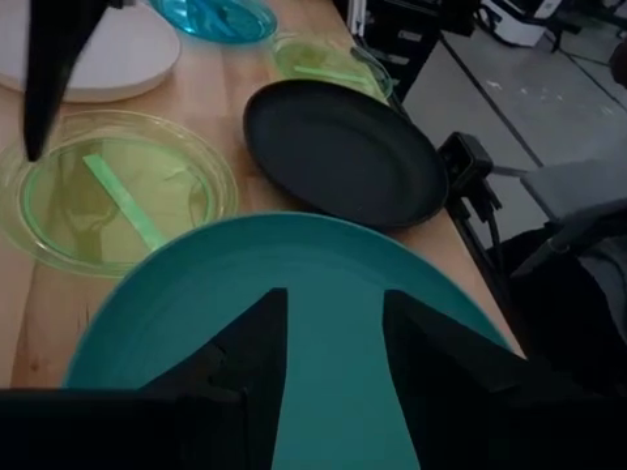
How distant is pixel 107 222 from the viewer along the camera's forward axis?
277 millimetres

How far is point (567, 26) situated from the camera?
13.090ft

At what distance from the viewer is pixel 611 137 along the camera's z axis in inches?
125.27

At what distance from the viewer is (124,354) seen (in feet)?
0.692

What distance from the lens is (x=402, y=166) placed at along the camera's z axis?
0.425m

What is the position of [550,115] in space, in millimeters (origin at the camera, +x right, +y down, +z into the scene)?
(1714, -864, 3085)

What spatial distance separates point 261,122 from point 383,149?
128mm

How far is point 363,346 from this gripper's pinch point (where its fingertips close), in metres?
0.172

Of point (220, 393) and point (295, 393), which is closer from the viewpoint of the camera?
point (220, 393)

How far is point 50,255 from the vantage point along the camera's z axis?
0.818 feet

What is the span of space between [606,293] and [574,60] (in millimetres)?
4269

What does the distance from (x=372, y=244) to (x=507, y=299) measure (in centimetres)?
14.9

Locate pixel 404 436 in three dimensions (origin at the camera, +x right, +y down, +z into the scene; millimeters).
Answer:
(52, 116, 242)

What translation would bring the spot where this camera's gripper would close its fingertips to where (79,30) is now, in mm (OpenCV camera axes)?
(-88, -91, 34)

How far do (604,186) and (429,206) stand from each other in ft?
1.713

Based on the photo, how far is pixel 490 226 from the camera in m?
0.384

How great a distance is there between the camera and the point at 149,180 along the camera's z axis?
312mm

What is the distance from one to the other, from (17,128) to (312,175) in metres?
0.228

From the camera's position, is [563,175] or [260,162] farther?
[563,175]

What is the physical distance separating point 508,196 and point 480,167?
193.9 cm

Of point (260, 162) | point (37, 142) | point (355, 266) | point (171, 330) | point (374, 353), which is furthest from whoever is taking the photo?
point (260, 162)

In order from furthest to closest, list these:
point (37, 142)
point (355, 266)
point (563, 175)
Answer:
point (563, 175), point (355, 266), point (37, 142)

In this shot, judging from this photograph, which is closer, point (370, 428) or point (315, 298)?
point (370, 428)

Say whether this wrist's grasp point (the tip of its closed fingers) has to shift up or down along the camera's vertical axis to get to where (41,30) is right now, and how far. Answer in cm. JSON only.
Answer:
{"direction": "up", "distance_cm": 8.9}

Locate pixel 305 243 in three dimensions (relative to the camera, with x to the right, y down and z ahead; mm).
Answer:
(-6, 6, 289)

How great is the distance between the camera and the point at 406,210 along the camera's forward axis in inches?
14.90

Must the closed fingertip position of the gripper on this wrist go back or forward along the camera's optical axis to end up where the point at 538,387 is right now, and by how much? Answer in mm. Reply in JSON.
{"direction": "back", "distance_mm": 50}
